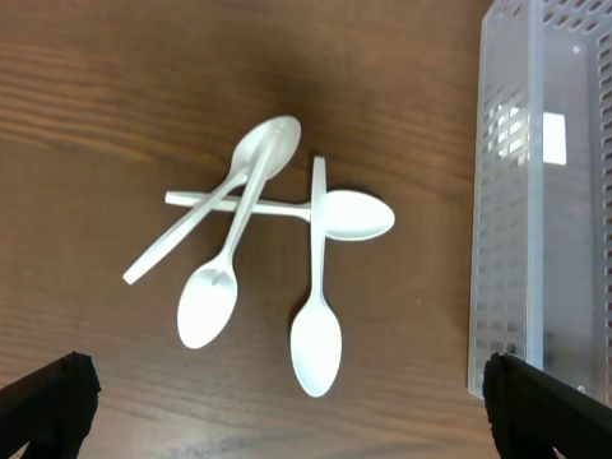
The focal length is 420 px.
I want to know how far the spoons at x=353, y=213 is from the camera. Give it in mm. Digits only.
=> 310
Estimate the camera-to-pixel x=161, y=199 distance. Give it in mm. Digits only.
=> 301
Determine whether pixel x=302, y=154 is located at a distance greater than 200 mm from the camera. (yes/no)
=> yes
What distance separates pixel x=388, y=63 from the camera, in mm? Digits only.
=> 351
